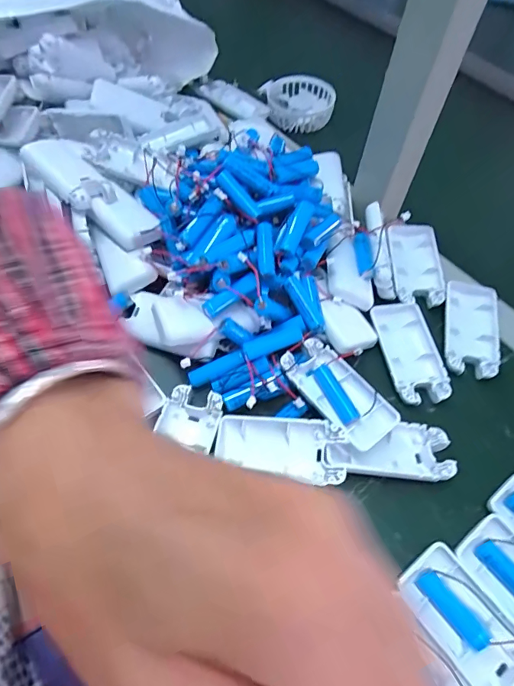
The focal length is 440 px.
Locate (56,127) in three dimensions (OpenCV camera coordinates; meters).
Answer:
(-0.198, -0.211, 0.434)

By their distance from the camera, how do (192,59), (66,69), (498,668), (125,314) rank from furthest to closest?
(192,59)
(66,69)
(125,314)
(498,668)

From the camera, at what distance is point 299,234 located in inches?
14.47

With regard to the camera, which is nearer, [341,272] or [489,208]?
[341,272]

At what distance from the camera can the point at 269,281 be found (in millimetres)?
356

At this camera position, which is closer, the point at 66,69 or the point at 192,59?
the point at 66,69

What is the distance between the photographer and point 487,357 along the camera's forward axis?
1.240 feet

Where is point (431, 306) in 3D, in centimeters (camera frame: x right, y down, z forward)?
(16.0, -3.3, 40.5)

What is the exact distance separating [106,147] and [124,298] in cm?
15.6

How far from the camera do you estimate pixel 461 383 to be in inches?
14.82

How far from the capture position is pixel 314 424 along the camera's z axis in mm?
317

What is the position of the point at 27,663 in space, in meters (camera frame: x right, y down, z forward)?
(-0.173, 0.242, 0.333)

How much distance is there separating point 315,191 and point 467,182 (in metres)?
0.45

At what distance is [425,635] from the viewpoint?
10.52 inches

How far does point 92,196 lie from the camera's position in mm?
391

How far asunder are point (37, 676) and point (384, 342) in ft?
1.24

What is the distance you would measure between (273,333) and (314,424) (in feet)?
0.26

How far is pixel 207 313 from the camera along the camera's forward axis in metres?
0.34

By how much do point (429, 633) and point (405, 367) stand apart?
19.1 cm

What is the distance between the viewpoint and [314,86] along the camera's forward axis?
58.1 cm

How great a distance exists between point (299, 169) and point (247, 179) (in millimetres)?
55

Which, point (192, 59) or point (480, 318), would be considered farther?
point (192, 59)

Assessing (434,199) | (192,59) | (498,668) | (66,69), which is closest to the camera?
(498,668)
